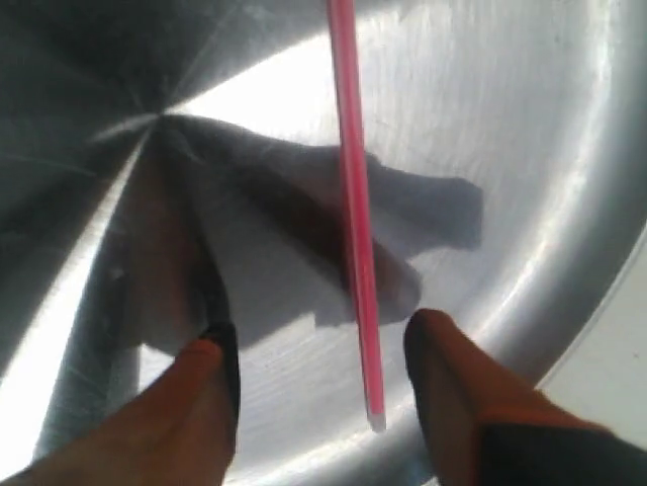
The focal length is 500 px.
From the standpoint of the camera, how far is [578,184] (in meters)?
0.14

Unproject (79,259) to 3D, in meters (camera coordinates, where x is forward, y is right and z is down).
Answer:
(0.109, -0.053, 0.008)

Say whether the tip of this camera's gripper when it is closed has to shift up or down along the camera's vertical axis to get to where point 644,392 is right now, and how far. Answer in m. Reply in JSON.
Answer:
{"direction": "down", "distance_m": 0.030}

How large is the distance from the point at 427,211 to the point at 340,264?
0.087ft

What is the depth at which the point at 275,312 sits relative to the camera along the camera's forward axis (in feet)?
0.42

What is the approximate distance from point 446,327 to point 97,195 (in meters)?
0.08

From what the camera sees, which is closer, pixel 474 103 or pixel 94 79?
pixel 94 79

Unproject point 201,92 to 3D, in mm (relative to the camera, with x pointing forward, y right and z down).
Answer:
(103, -25, -27)

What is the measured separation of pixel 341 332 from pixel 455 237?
40 millimetres

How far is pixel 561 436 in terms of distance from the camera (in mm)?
69

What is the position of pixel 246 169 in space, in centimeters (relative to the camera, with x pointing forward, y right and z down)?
(11.2, -1.7, -1.2)

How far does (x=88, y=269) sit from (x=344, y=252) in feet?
0.20

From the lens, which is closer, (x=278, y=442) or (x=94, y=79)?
(x=94, y=79)

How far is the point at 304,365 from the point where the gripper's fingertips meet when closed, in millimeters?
19

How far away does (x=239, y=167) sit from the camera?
0.11 metres

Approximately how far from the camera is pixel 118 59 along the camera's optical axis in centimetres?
9.7

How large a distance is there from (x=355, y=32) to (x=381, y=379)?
0.312 ft

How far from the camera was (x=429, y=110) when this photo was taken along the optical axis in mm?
118

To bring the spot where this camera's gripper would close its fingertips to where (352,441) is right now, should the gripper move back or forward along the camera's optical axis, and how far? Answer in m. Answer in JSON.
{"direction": "forward", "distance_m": 0.031}

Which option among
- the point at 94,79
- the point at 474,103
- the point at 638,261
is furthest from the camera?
the point at 638,261

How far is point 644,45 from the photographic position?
0.392ft

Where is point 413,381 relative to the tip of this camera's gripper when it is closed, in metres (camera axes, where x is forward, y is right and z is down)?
(0.000, 0.021, 0.004)

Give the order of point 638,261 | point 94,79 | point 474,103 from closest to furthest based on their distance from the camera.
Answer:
point 94,79, point 474,103, point 638,261

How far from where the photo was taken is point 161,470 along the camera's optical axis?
0.07 meters

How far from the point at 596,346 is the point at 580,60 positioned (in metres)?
0.10

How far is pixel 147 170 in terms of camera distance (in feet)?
0.35
